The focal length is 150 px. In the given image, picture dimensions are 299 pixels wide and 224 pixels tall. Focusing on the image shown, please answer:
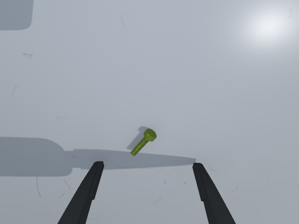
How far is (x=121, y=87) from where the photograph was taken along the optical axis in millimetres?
77

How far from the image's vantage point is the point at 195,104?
8.2cm

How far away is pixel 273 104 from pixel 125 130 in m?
0.084

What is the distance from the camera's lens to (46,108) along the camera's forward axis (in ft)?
0.278

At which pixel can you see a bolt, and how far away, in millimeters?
[148, 137], 86 millimeters

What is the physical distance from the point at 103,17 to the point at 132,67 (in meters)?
0.022

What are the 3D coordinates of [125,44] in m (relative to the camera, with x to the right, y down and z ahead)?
(-0.011, -0.029, 0.065)

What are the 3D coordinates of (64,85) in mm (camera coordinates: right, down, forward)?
(-43, -14, 76)

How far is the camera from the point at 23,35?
0.209 feet

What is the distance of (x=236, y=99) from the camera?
80 millimetres

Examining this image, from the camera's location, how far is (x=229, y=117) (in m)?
0.087

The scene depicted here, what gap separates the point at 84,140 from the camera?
0.098 m

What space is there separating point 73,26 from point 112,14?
0.017 m

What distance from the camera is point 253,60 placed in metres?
0.069
